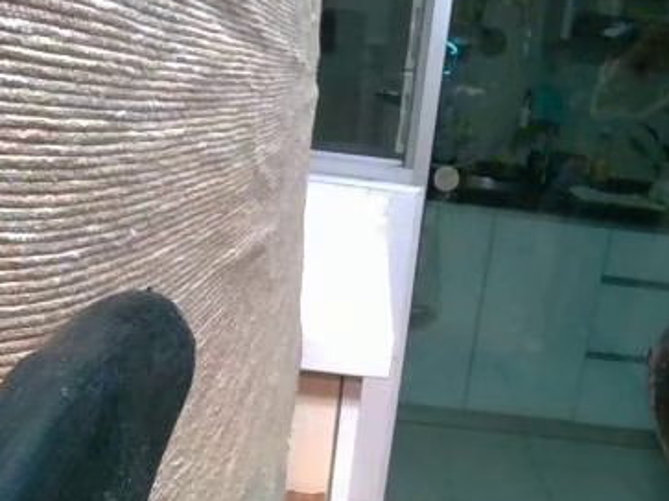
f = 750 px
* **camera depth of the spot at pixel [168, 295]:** 13 centimetres
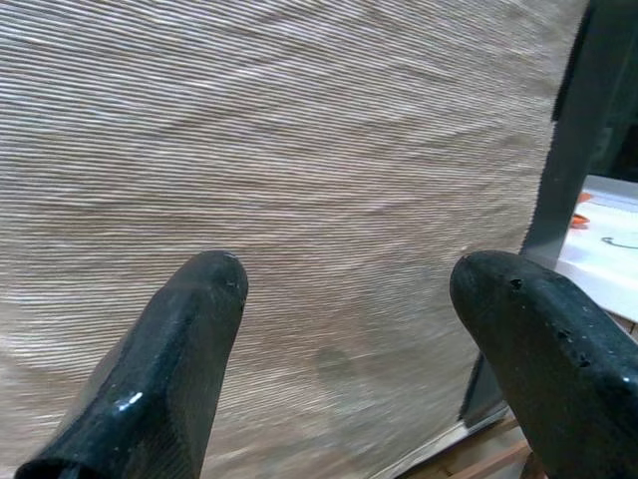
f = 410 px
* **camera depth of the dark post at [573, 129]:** 28 centimetres
